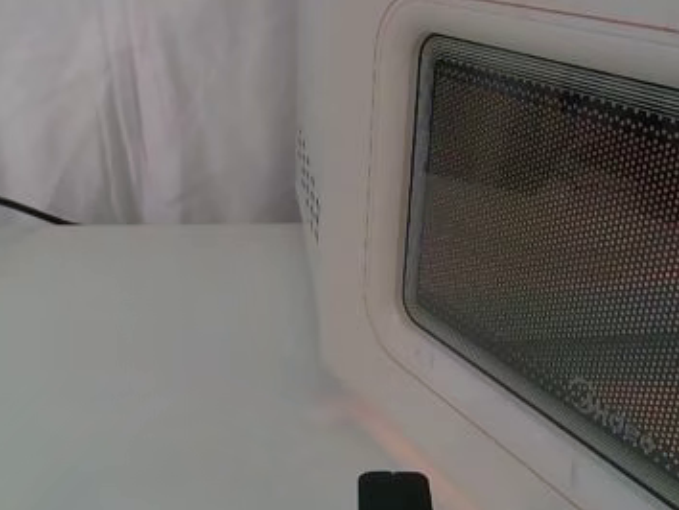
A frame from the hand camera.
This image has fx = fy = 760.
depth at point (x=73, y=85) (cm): 63
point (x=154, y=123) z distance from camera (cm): 65
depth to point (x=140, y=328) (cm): 47
